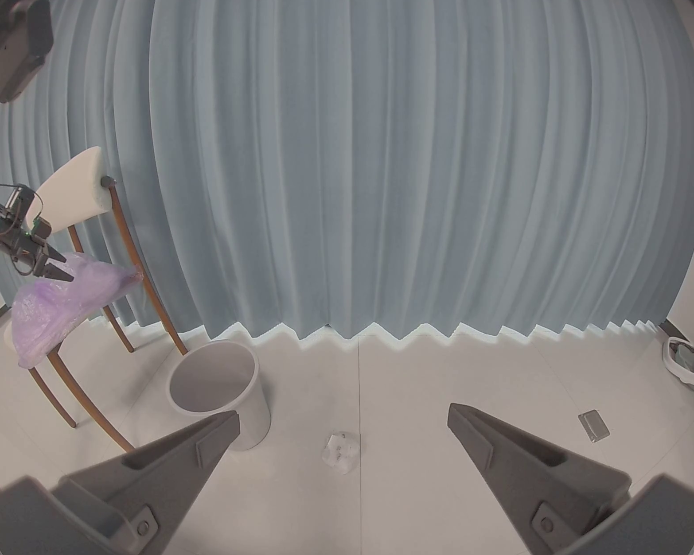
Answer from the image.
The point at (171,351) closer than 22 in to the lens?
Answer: No.
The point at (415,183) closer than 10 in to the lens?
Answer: No.
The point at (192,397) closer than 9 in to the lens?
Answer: No.
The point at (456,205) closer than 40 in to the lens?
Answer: Yes.
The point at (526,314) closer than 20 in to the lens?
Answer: No.
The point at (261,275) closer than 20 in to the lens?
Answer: No.
